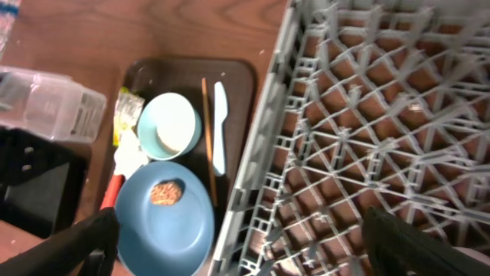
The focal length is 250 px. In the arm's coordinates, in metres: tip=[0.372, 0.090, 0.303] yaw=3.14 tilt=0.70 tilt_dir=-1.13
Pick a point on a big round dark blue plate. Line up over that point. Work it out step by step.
Big round dark blue plate: pixel (167, 232)
Spot straight below the gripper: (312, 197)
Error right in the image ≈ -0.262 m
Error up in the image ≈ -0.068 m
Image right, in the arm's axes = (cos(yaw), sin(yaw)) = (cos(3.14), sin(3.14)) = (-1.000, 0.002)
Image up, in the arm's axes = (-sin(yaw), cos(yaw)) = (-0.002, -1.000)
Move = error right * image right + error up * image up = -0.262 * (-1.000, 0.002) + (-0.068) * (-0.002, -1.000) = (0.262, 0.067) m
Target = tip + move = (0.372, 0.090) + (0.262, 0.067) = (0.634, 0.157) m
Length of the move = sqrt(0.262^2 + 0.067^2) = 0.270 m
Lined up to begin with (within 0.02 m)? 0.270 >= 0.02, so no
